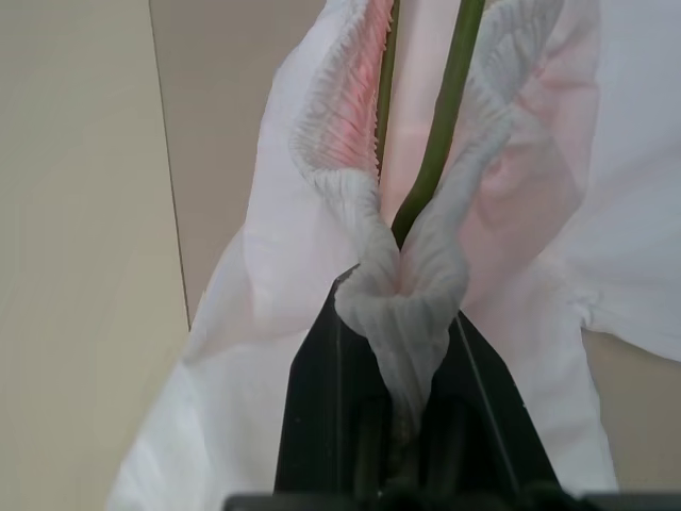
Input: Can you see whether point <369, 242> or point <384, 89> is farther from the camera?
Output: point <384, 89>
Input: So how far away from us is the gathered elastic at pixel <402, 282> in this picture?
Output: roughly 2.7 inches
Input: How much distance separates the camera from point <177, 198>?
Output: roughly 10.6 inches
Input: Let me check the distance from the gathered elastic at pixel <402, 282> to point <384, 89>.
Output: roughly 3.1 inches
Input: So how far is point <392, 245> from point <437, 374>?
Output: roughly 0.8 inches
